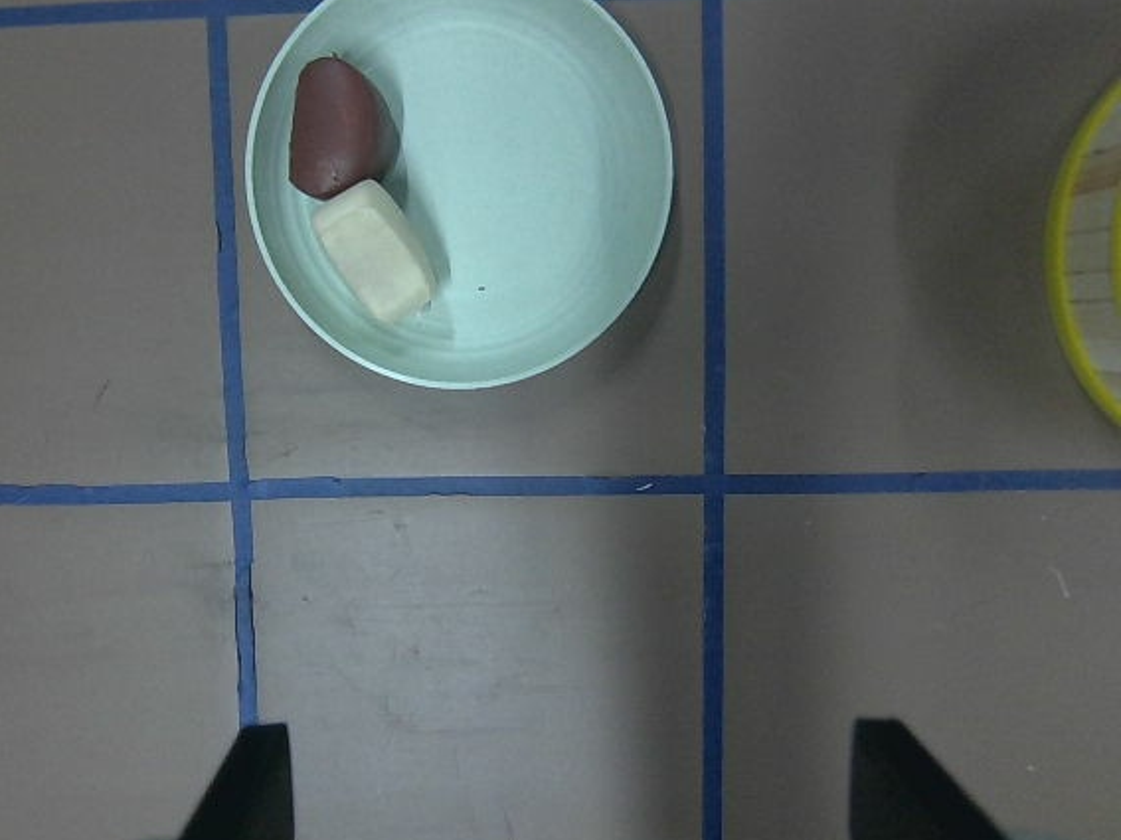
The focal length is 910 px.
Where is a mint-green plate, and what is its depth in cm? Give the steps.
Pixel: (530, 178)
Edges: (246, 170), (671, 170)
Size in pixels = 671 - 246 = 425 px
Actual size ≈ 19.9 cm
Distance = focal length * actual size / size in pixels = 910 * 19.9 / 425 = 42.6 cm
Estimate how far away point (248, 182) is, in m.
0.43
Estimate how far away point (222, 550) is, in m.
0.47
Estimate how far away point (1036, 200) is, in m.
0.44
